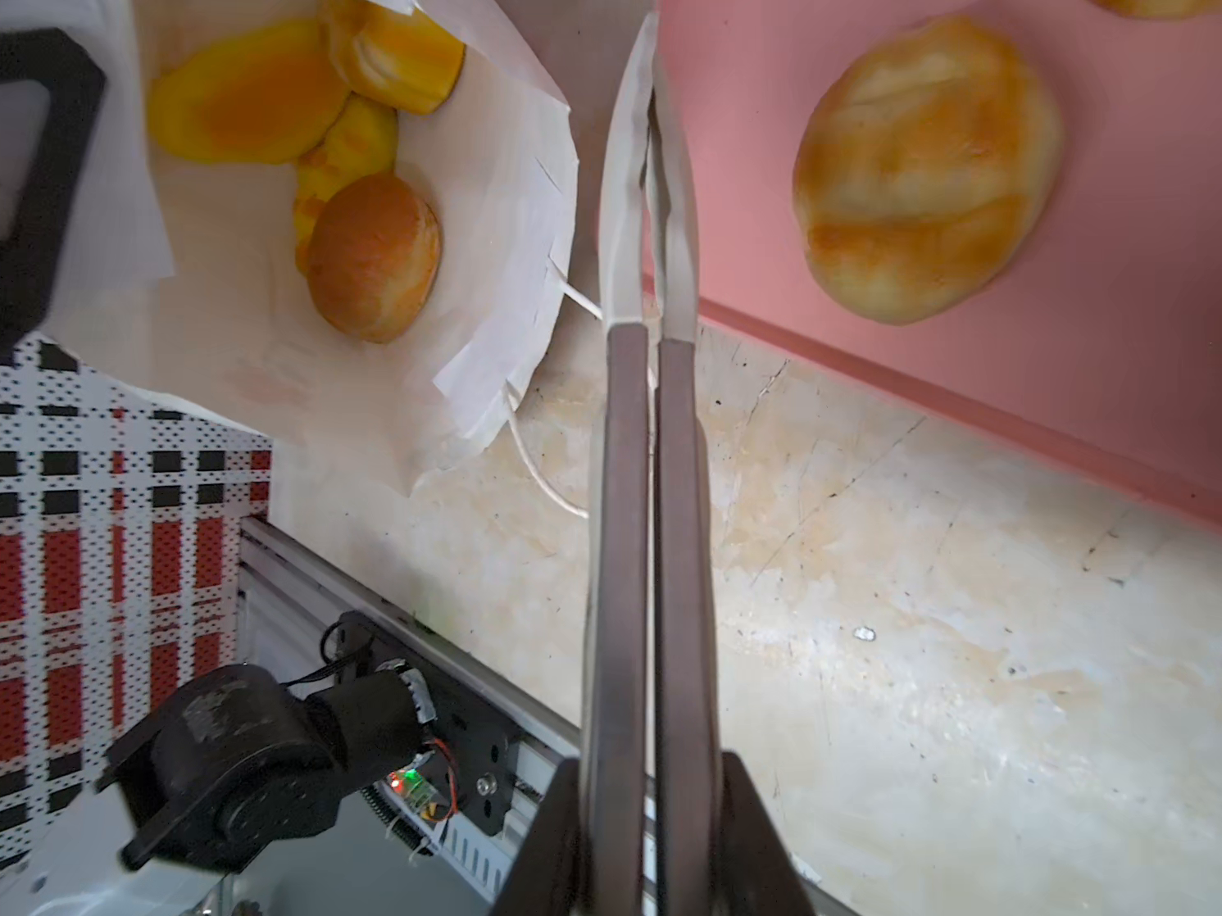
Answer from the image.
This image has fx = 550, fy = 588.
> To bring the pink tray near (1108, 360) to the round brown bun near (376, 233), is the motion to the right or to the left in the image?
left
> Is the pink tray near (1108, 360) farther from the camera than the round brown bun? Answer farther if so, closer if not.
closer
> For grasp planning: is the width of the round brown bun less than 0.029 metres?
no
